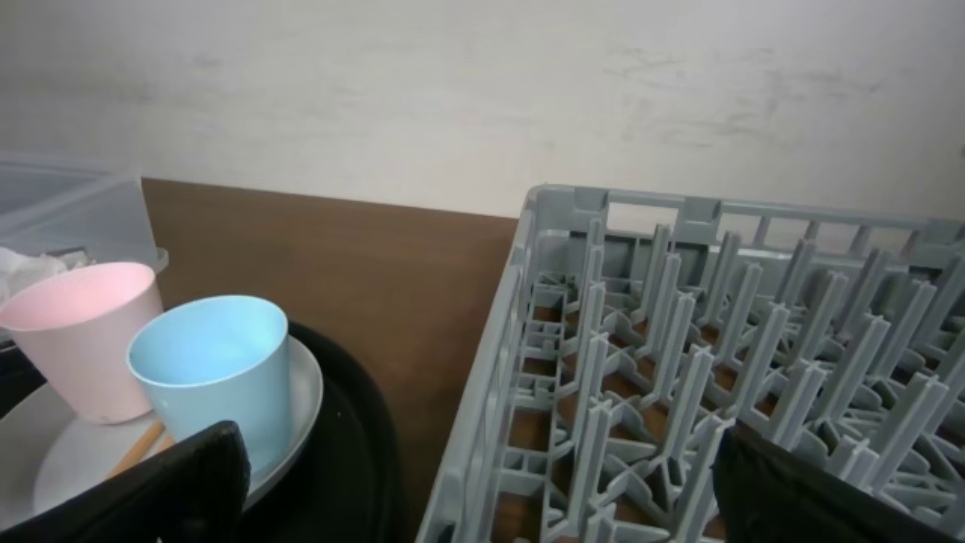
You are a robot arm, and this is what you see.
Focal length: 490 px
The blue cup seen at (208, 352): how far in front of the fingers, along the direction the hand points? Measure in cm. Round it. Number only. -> 17
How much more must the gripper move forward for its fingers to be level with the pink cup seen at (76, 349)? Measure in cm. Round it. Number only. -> 15
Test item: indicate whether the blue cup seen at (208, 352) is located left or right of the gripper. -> left
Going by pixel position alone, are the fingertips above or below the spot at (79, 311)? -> below
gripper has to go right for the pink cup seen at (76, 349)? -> no
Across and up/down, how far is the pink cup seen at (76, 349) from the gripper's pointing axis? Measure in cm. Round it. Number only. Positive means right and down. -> -23, 8
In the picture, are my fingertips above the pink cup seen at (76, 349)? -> no
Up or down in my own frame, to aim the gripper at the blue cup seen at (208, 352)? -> down
